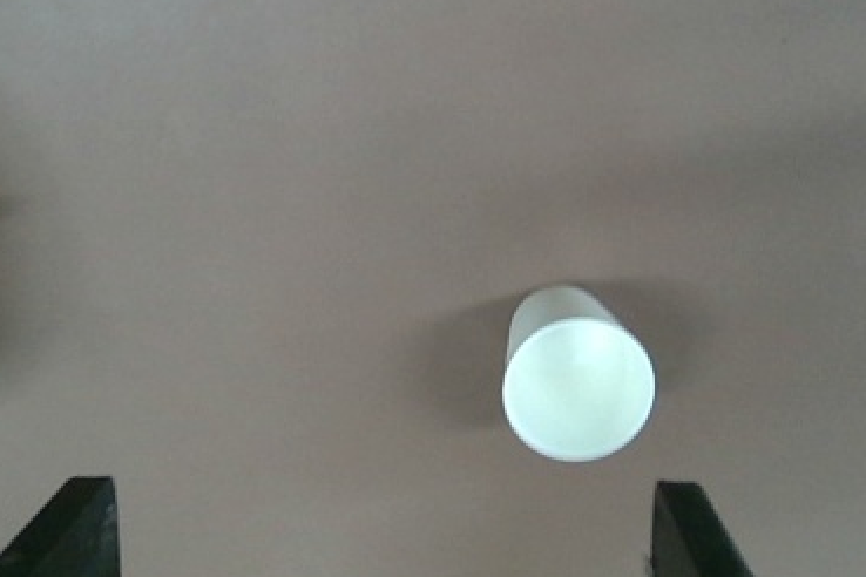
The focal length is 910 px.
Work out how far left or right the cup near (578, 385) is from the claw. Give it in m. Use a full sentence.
The lateral shift required before the jaws line up with the cup near (578, 385) is 0.079 m to the right.
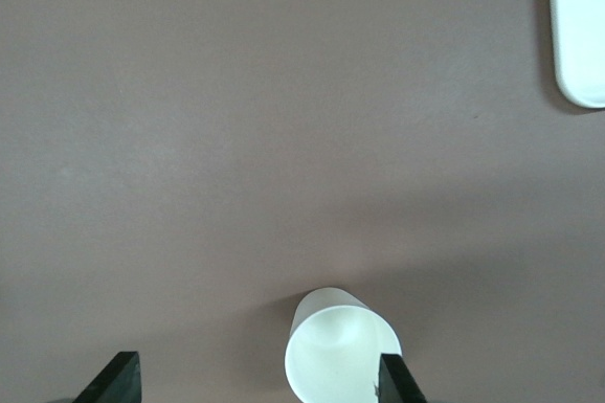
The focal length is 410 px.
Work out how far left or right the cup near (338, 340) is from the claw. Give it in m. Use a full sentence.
The lateral shift required before the jaws line up with the cup near (338, 340) is 0.056 m to the right.
